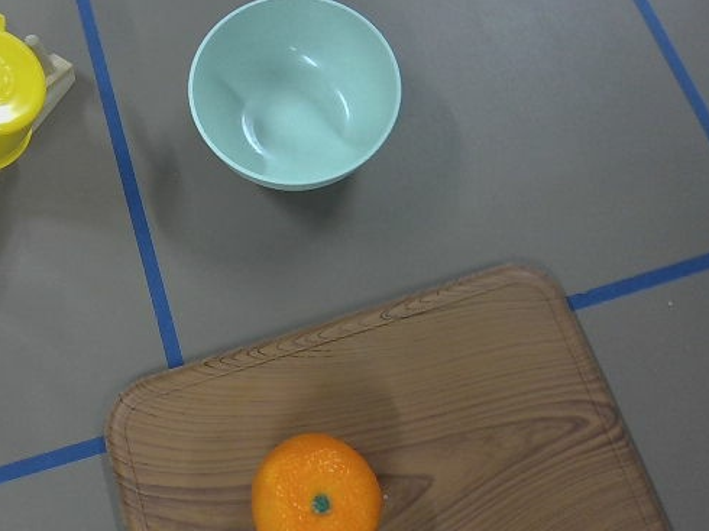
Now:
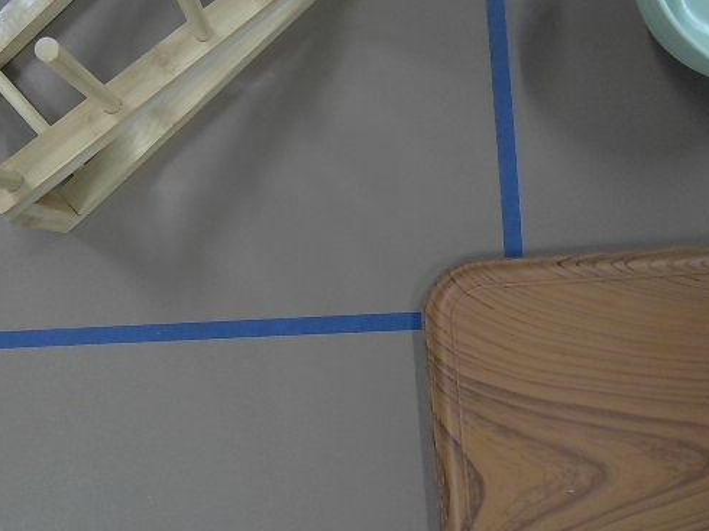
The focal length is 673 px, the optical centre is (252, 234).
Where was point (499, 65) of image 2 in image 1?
[136, 215]
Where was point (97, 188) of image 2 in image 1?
out of view
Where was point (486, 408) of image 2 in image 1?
[167, 509]
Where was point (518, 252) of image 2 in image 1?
[179, 361]
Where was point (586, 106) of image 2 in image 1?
[210, 232]
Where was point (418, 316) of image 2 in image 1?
[102, 439]
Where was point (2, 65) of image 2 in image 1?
out of view
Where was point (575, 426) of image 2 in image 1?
[245, 505]
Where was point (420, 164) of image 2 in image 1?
[85, 307]
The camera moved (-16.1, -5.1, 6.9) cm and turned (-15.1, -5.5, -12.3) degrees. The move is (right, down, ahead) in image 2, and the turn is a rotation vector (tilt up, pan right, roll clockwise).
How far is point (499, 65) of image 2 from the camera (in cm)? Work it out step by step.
In image 1: (136, 215)
Lens distortion: small
Corrected for the turn = (136, 215) rotated by (15.1, 5.5, 12.3) degrees = (224, 16)
Disparity in x = 224 − 499 = -275 px
Pixels from centre = 224 − 252 = -28 px
Depth = (focal length × move right − pixels from centre × move ahead) / disparity = (673 × (-16.1) − (-28) × 6.9) / (-275) = (-10835.3 − (-193.2)) / (-275) = -10642.1 / (-275) = 38.7 cm
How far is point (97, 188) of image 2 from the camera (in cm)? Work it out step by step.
In image 1: out of view, so can't triangulate
Depth by eye ≈ 38.8 cm
